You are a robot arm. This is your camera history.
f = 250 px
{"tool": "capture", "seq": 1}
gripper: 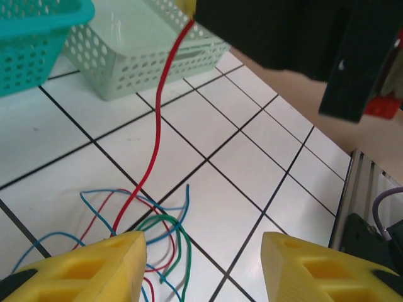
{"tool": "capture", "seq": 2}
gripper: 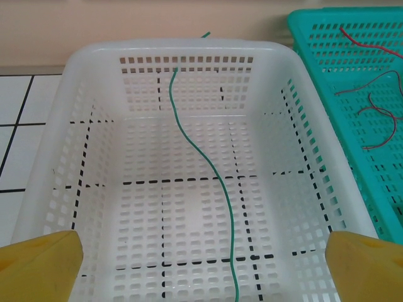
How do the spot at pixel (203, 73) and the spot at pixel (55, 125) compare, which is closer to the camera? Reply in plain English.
Going with the spot at pixel (55, 125).
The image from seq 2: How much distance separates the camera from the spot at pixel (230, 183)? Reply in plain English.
About 0.315 m.
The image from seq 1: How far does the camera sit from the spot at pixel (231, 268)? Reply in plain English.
Close to 0.256 m.
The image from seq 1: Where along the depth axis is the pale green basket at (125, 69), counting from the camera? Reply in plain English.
Depth: 0.283 m.
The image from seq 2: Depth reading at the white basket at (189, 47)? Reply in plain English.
Somewhere near 0.293 m.
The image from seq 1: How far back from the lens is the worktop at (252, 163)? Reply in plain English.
Estimated at 0.366 m.
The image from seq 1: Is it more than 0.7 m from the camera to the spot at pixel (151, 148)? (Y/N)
N
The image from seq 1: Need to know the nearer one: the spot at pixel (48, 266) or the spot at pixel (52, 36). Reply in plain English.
It's the spot at pixel (48, 266).
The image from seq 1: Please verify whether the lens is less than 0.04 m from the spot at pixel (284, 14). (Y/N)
N
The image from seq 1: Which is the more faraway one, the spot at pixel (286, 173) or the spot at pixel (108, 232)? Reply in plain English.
The spot at pixel (286, 173) is more distant.
